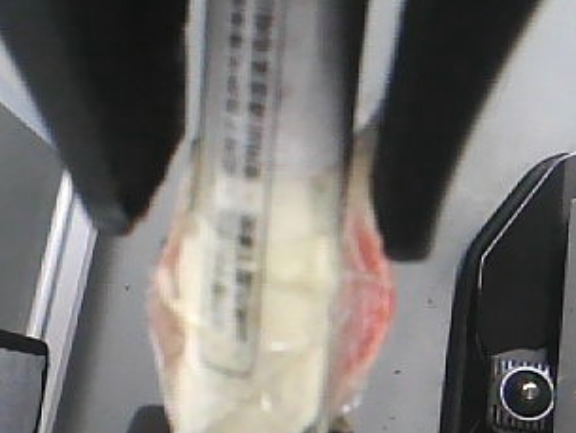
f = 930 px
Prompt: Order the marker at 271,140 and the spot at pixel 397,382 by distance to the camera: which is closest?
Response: marker at 271,140

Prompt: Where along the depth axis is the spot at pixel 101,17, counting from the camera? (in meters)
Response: 0.072

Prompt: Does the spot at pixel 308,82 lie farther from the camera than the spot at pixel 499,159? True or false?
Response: false

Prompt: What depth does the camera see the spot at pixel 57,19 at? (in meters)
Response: 0.071

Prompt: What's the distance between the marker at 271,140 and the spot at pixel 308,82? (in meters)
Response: 0.006

